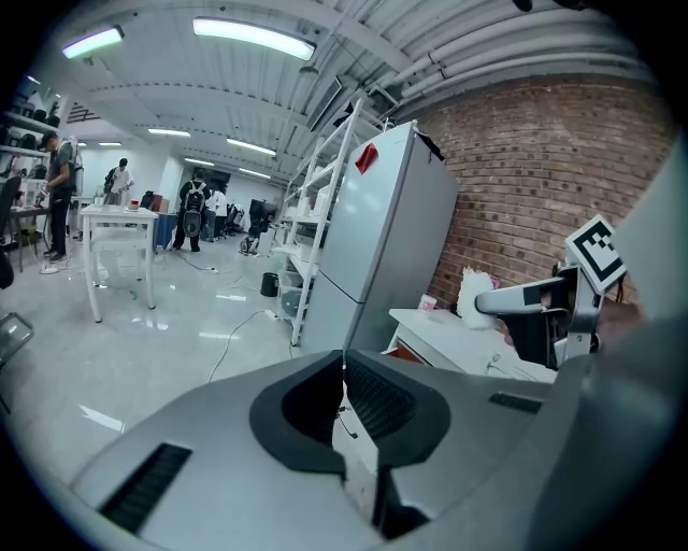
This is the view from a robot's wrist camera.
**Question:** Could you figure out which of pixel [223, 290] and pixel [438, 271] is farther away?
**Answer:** pixel [223, 290]

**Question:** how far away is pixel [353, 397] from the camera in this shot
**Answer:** 9.6cm

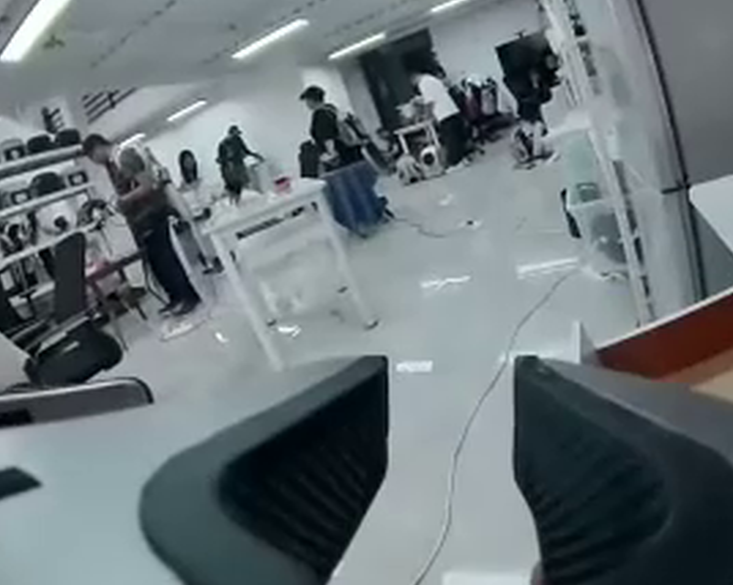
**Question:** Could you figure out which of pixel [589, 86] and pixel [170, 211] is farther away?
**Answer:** pixel [170, 211]

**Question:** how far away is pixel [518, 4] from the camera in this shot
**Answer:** 336.9cm

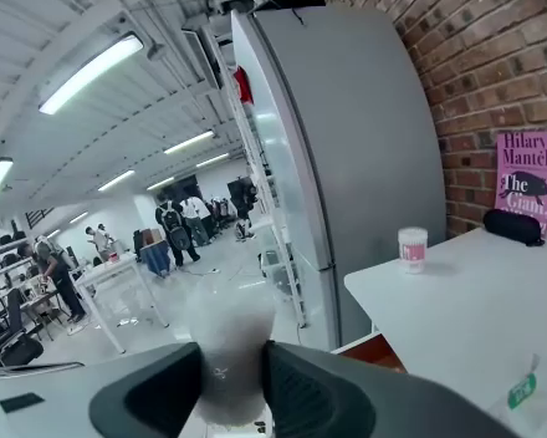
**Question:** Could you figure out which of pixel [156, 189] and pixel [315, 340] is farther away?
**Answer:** pixel [156, 189]

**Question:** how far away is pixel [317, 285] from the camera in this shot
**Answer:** 61.7cm

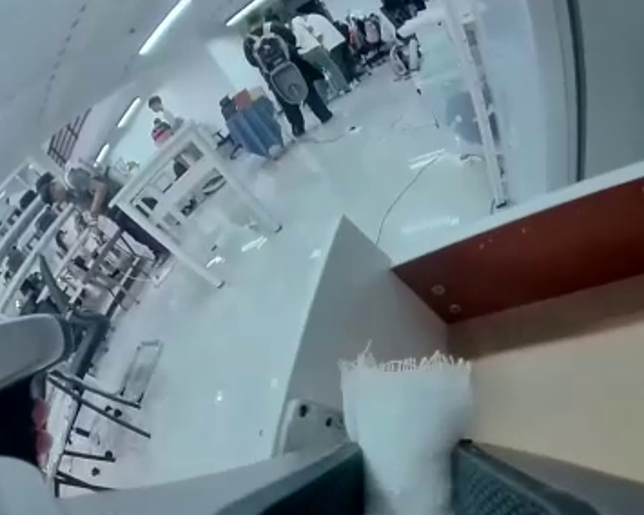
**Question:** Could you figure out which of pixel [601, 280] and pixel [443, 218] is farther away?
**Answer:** pixel [443, 218]

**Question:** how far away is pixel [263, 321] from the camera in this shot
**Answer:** 129.2cm

